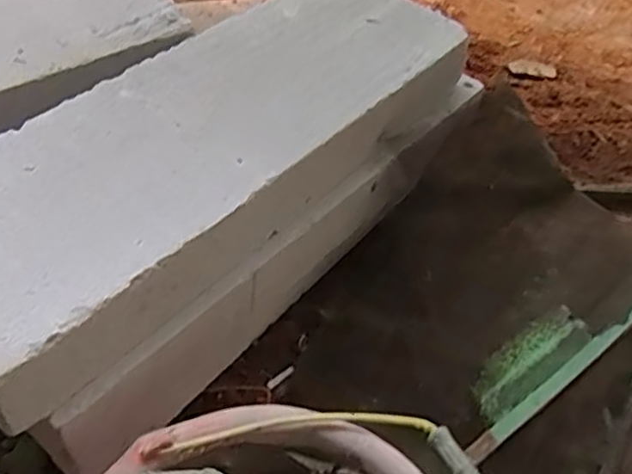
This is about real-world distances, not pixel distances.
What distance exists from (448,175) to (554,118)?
0.306 metres

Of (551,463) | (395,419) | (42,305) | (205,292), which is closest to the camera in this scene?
(42,305)

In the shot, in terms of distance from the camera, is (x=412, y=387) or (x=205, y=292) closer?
(x=205, y=292)

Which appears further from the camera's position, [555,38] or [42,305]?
[555,38]

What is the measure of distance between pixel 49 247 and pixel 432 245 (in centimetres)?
46.1

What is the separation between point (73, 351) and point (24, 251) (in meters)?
0.087

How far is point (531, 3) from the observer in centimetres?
139.3

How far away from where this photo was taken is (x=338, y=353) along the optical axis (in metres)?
0.709

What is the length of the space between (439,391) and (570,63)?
80.3cm

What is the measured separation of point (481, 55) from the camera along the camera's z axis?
3.977ft

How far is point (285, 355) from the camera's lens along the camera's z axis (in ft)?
2.315

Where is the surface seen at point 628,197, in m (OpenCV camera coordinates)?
(0.464, -0.059, 0.995)

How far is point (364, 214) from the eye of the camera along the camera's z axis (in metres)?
0.717

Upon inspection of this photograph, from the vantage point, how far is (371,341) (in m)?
0.715

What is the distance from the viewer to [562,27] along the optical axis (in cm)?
134.0

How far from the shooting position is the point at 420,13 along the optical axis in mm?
765

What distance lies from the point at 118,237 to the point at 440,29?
1.456 feet

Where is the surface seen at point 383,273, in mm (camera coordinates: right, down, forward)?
(75, 40, 746)

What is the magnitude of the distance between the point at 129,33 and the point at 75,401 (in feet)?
1.253

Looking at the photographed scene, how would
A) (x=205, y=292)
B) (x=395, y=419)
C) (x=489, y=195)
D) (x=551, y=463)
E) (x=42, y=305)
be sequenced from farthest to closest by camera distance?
(x=489, y=195)
(x=551, y=463)
(x=205, y=292)
(x=395, y=419)
(x=42, y=305)

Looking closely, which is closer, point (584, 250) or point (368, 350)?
point (368, 350)

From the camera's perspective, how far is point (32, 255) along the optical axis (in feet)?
1.568

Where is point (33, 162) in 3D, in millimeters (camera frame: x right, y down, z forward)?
(-231, -61, 536)
